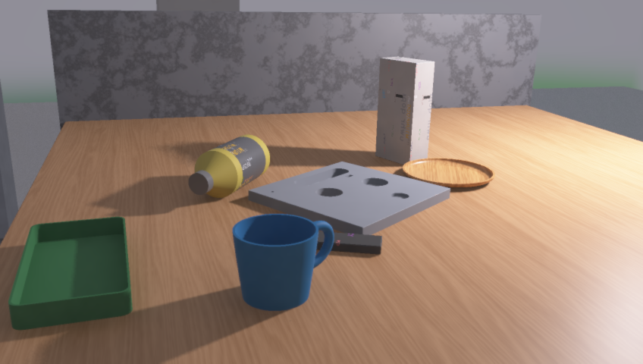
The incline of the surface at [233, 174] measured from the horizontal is 82 deg.
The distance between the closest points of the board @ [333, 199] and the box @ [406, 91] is 0.09 metres.
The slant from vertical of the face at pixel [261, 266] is 6 deg.
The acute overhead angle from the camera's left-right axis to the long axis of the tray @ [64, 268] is 71 deg.
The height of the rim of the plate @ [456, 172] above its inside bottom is 0.01 metres.
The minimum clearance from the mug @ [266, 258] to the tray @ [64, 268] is 0.10 metres.
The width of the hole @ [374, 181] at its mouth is 0.04 metres.
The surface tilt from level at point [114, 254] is 0 deg.
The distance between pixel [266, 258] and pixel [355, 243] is 0.17 metres.
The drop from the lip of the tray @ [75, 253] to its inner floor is 0.02 metres.
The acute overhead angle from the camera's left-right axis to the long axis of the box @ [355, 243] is 8 deg.
